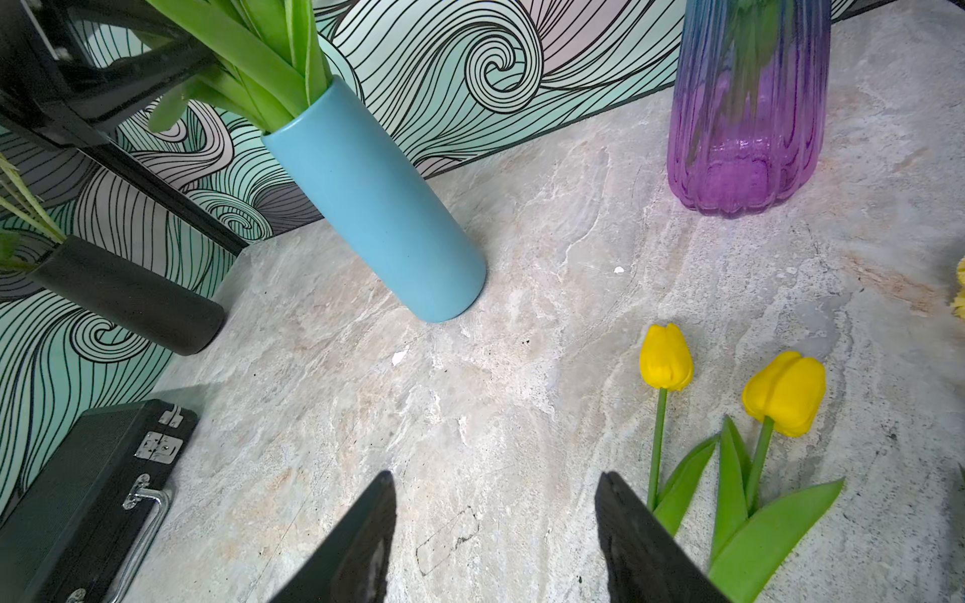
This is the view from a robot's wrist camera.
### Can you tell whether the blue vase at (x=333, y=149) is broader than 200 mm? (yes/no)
no

